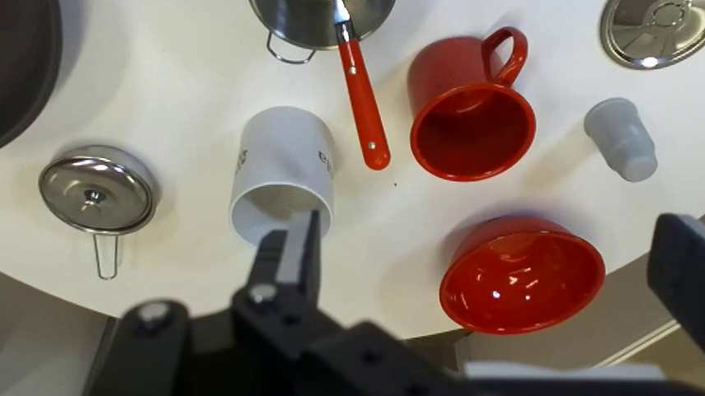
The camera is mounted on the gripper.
ok so the steel pot located at 290,20 and the round white table located at 179,90, which one is further away from the camera in this shot
The round white table

Please report the distance between the lens and the spot at 618,109. Answer in cm.
50.5 cm

Is the spot at 24,335 more in the foreground than the spot at 356,95?
No

What's the depth to the spot at 129,152? Answer in cm.
54.2 cm

How far does the camera sit from the spot at 614,186? Answer in cm.
58.3 cm

What distance separates the spot at 405,222 from the camera? Answer in cm.
61.0 cm

Estimate the distance between the camera and the spot at 159,263. Answer in cm.
64.5 cm

Distance, the round white table located at 179,90 to the steel pot located at 290,20? Answer in cm.
15.3 cm

